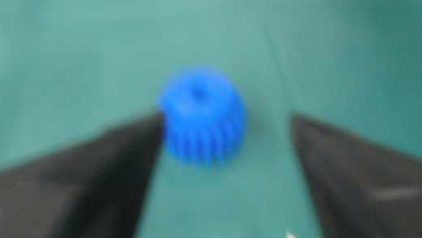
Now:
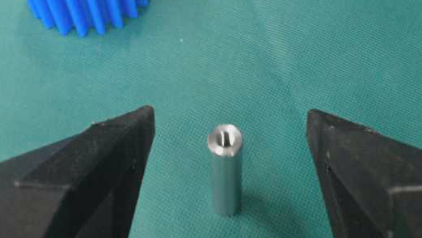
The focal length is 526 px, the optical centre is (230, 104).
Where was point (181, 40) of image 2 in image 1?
[262, 172]
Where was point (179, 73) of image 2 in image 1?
[260, 196]
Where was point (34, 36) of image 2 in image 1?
[163, 158]
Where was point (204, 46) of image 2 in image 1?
[277, 178]
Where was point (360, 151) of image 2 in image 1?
on the gripper
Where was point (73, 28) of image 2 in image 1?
[190, 155]
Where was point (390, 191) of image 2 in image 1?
on the gripper
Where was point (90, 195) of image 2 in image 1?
on the gripper
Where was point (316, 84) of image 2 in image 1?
hidden
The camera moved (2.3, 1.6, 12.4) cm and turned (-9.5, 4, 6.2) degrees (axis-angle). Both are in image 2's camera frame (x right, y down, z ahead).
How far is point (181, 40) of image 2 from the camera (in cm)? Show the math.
Match in image 1: (262, 172)
Lens distortion: small
Corrected for the turn = (262, 172) rotated by (9.5, -4, -6.2) degrees = (228, 83)
Shift in x = 228 - 181 = 47 px
Pixels from centre = 228 - 230 = -2 px
Depth = (focal length * move right - pixels from centre * move ahead) / shift = (526 * 2.3 - (-2) * 12.4) / 47 = (1209.8 - (-24.8)) / 47 = 1234.6 / 47 = 26.3 cm
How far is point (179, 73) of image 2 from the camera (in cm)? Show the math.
Match in image 1: (260, 196)
Lens distortion: small
Corrected for the turn = (260, 196) rotated by (9.5, -4, -6.2) degrees = (228, 106)
Shift in x = 228 - 179 = 49 px
Pixels from centre = 228 - 230 = -2 px
Depth = (focal length * move right - pixels from centre * move ahead) / shift = (526 * 2.3 - (-2) * 12.4) / 49 = (1209.8 - (-24.8)) / 49 = 1234.6 / 49 = 25.2 cm
